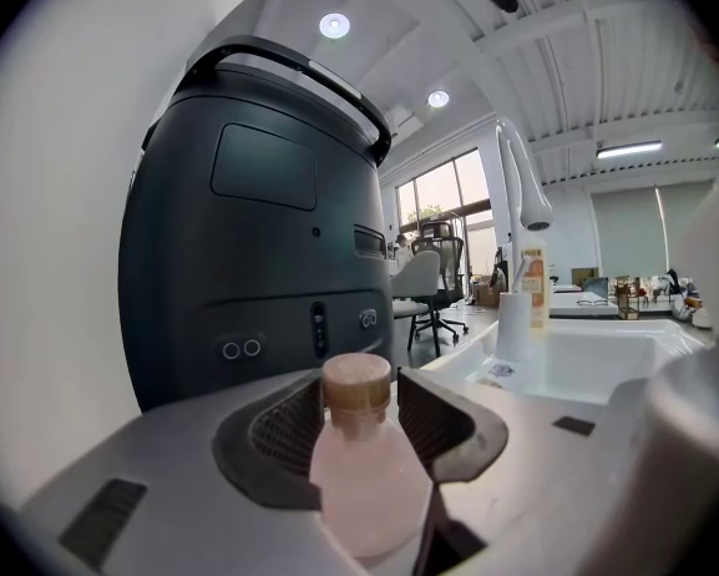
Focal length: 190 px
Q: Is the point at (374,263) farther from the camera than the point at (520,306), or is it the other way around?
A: the point at (374,263)
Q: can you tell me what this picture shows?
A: a wide-angle view from a gripper with a pinkish bottle with a brownish cap between its jaws, a big dark rounded machine behind it, a white sink to the right and an office-like room in the background.
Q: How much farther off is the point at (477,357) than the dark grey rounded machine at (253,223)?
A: roughly 5.6 cm
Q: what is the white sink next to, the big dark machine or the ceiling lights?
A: the white sink is next to the big dark machine, to its right.
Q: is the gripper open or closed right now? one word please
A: closed
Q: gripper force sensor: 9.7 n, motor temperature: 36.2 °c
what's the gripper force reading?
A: 9.7 n
